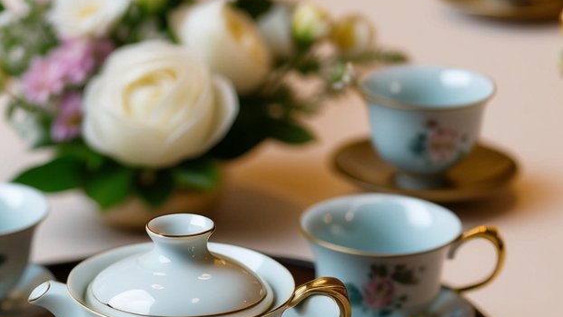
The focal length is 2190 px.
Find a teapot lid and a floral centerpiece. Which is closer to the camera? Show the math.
Teapot lid: at (178, 274), depth ≈ 110.0 cm
Floral centerpiece: at (158, 8), depth ≈ 142.9 cm
Compare the depths: 110.0 < 142.9
Closer to the camera: teapot lid
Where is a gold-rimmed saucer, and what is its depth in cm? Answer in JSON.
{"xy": [459, 179], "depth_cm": 153.6}
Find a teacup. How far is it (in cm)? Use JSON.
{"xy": [390, 252], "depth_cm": 127.0}
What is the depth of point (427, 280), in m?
1.24
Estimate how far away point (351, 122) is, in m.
1.70
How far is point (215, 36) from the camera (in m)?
1.40
